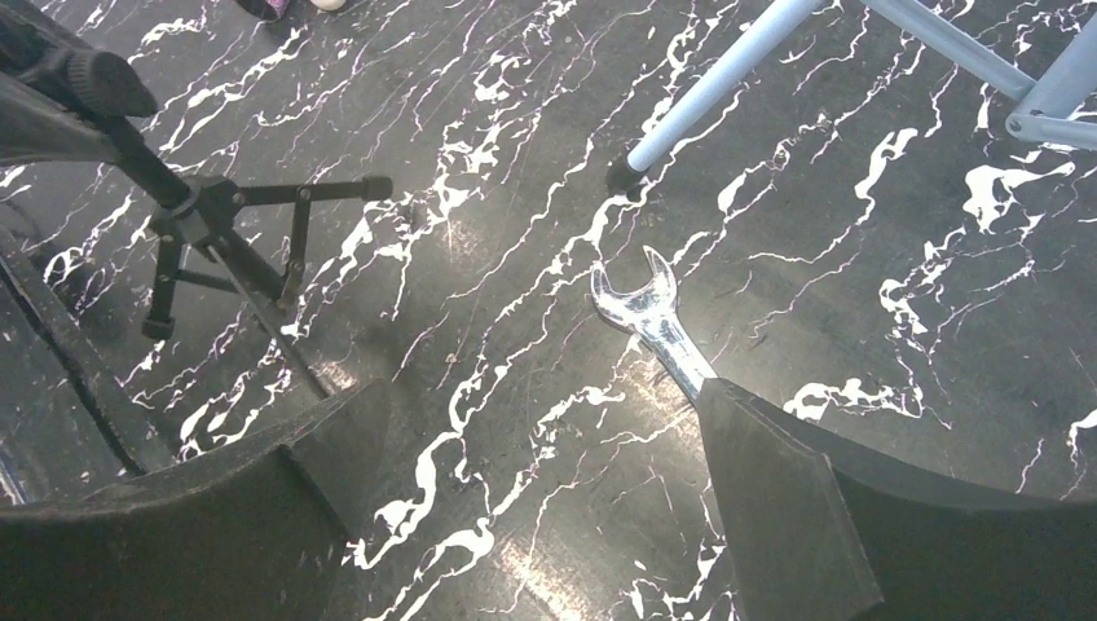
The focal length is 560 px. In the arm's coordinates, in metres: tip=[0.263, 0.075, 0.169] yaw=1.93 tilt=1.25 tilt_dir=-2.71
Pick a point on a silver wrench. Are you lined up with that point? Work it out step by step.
Silver wrench: pixel (642, 311)
Going straight down, the gripper lands at: (608, 457)
Gap right in the image ≈ 0.023 m
Gap up in the image ≈ 0.077 m
Image right, in the arm's axes = (cos(yaw), sin(yaw)) = (cos(1.93), sin(1.93)) = (-0.352, 0.936)
Image up, in the arm's axes = (-sin(yaw), cos(yaw)) = (-0.936, -0.352)
Move = gap right × image right + gap up × image up = 0.023 × (-0.352, 0.936) + 0.077 × (-0.936, -0.352) = (-0.080, -0.006) m
Goal = tip + move = (0.263, 0.075) + (-0.080, -0.006) = (0.183, 0.069) m
Length of the move = √((-0.080)² + (-0.006)²) = 0.080 m
Lined up (within 0.02 m)? 0.080 ≥ 0.02, so no
